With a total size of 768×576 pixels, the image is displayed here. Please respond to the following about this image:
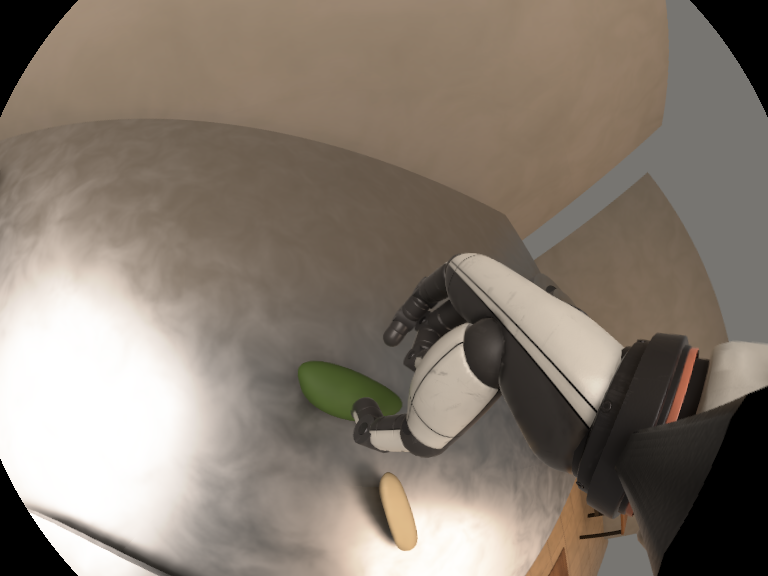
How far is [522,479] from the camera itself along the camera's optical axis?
33.5 centimetres

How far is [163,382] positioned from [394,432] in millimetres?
211

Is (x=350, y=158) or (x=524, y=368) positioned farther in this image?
(x=350, y=158)

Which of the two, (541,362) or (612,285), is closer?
(541,362)

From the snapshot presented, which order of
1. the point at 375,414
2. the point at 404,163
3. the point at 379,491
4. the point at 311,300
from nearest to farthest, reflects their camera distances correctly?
the point at 375,414, the point at 379,491, the point at 311,300, the point at 404,163

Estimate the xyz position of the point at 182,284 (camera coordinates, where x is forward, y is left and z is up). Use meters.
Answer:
(0.213, 0.217, 0.004)

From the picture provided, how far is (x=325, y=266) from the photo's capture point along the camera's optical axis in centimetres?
34.2

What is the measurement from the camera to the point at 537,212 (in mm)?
1595

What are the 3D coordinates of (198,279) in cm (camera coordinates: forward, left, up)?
(22.7, 20.4, 0.9)

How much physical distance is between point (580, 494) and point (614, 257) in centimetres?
313.0

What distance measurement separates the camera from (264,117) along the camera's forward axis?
506 mm

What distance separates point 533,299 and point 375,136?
30.83 inches

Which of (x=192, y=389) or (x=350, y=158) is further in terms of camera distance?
(x=350, y=158)

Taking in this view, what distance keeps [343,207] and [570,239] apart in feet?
12.02

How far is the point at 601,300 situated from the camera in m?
2.53

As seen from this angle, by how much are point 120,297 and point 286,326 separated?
0.648 ft

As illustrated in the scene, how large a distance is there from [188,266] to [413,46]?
70.2 cm

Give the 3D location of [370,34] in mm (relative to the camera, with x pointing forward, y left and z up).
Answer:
(386, 32, 604)

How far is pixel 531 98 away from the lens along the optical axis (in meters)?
0.66

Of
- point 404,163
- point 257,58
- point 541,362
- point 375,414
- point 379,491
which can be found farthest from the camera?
point 404,163

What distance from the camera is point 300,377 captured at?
21.9 centimetres

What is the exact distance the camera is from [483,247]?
2.341ft

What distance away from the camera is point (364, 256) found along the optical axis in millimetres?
396
